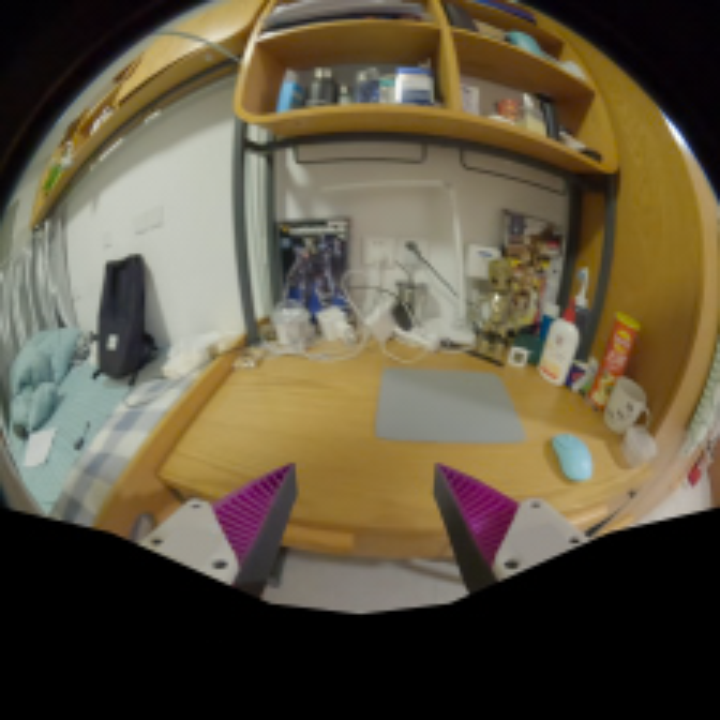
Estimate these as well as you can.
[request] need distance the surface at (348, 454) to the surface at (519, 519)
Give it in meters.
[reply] Taking depth into account, the surface at (348, 454) and the surface at (519, 519) are 0.337 m apart.
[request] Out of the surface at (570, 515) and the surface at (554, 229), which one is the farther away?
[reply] Between the surface at (570, 515) and the surface at (554, 229), the more distant from the lens is the surface at (554, 229).
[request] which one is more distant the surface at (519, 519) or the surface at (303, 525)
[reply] Of the surface at (519, 519) and the surface at (303, 525), the more remote from the camera is the surface at (303, 525).
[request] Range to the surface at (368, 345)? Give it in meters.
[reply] The image puts the surface at (368, 345) at a depth of 0.700 m.
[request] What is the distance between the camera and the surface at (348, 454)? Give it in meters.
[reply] The surface at (348, 454) has a depth from the camera of 0.401 m.
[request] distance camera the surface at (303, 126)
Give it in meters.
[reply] The surface at (303, 126) lies at roughly 0.421 m from the camera.
